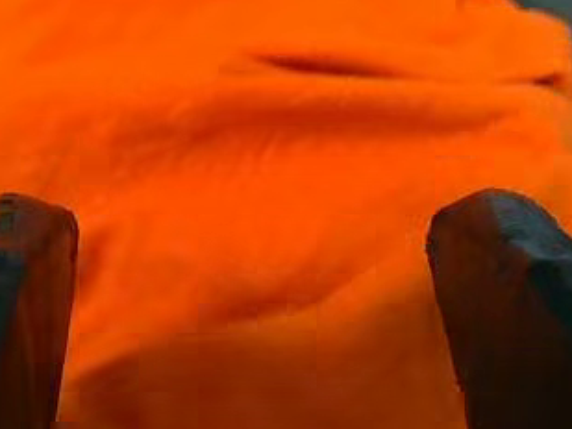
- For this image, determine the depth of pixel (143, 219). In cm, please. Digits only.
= 12.1
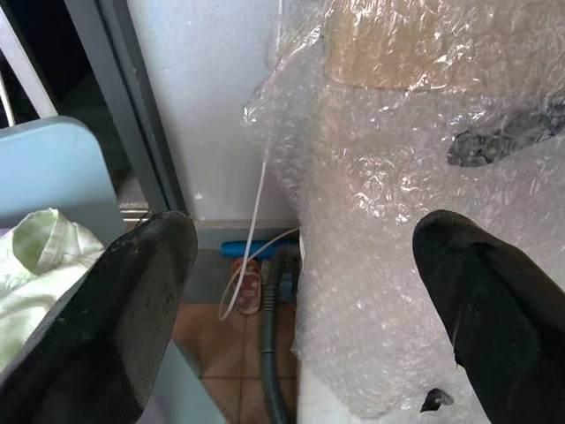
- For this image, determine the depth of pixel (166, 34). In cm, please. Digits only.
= 67.0
